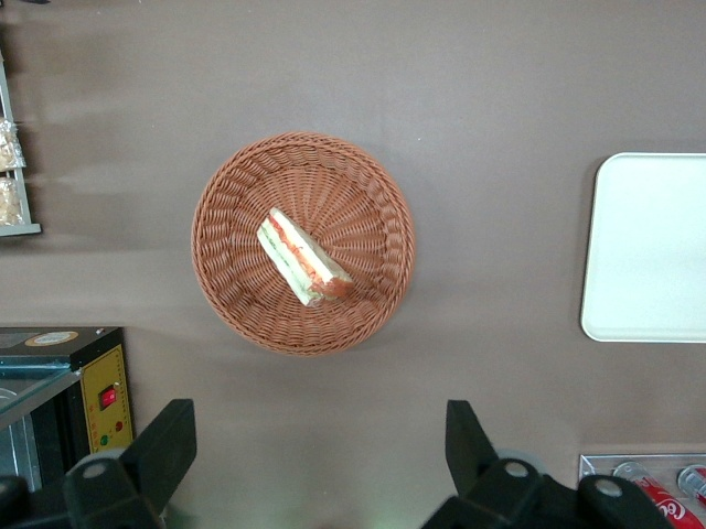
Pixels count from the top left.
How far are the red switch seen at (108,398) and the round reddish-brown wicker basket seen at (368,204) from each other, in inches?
17.8 in
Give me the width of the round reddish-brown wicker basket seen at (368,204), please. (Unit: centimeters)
29.1 cm
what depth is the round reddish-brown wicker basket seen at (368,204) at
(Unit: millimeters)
586 mm
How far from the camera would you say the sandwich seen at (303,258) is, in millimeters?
514 mm
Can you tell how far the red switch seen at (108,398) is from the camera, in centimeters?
59.5 cm
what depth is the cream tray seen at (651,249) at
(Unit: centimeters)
59.5 cm
